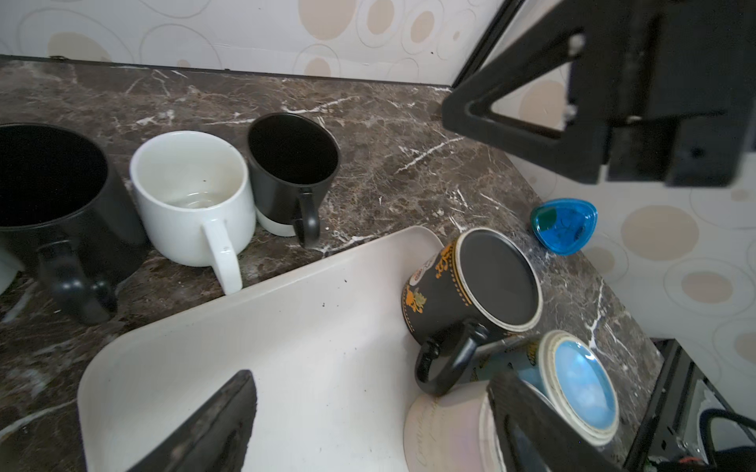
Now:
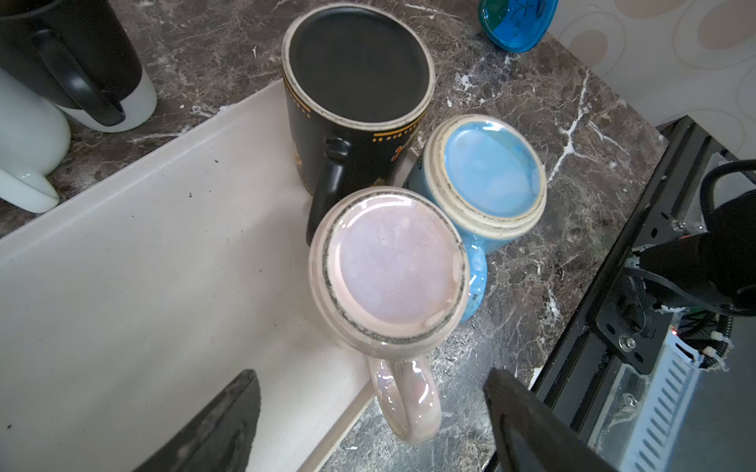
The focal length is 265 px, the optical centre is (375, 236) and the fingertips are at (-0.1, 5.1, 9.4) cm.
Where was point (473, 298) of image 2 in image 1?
out of view
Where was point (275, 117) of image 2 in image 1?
[391, 258]
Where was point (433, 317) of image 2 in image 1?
out of view
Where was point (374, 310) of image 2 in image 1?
out of view
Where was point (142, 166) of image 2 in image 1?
[297, 272]
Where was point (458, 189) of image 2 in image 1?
[565, 395]
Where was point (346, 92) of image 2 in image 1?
[491, 294]
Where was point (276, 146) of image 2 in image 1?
[388, 281]
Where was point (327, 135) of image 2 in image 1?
[472, 318]
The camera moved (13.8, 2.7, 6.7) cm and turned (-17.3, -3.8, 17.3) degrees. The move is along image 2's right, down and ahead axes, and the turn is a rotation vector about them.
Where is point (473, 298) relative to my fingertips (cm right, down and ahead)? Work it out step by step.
In image 1: out of view, so can't triangulate
Estimated depth ≈ 15.6 cm
Right of the camera ≈ 5.8 cm
Down from the camera ≈ 3.4 cm
From the fingertips = (right, down, depth) - fingertips = (5.8, 3.4, 15.6) - (-0.1, 5.1, 9.4) = (5.9, -1.7, 6.2) cm
If I closed now, would that point be between the fingertips? no
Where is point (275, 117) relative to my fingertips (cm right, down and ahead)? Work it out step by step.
In image 1: (391, 258)
Lens distortion: small
With the camera's turn undone = (391, 258) rotated by (17.3, 3.8, -17.3) degrees = (403, 169)
Shift in x = 403 - 275 = 128 px
Pixels from centre = 403 - 375 = 28 px
Depth = (focal length * move right - pixels from centre * move ahead) / shift = (265 * 13.8 - 28 * 6.7) / 128 = (3657 - 187.6) / 128 = 3469.4 / 128 = 27.1 cm
Right of the camera ≈ -10.3 cm
Down from the camera ≈ -11.5 cm
From the fingertips = (right, down, depth) - fingertips = (-10.3, -11.5, 27.1) - (-0.1, 5.1, 9.4) = (-10.2, -16.6, 17.7) cm
If I closed now, would that point be between the fingertips? no
